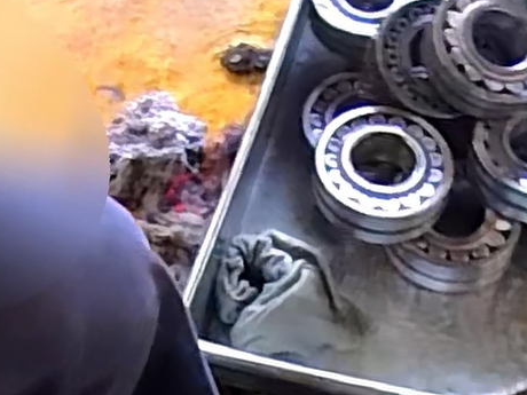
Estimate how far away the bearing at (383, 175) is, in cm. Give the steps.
Opposite edges: (313, 175), (454, 175)
Actual size ~ 11.7 cm
Size in pixels = 454 - 313 = 141 px
Focal length ~ 810 px
Distance from the camera = focal length * actual size / size in pixels = 810 * 11.7 / 141 = 67.2 cm
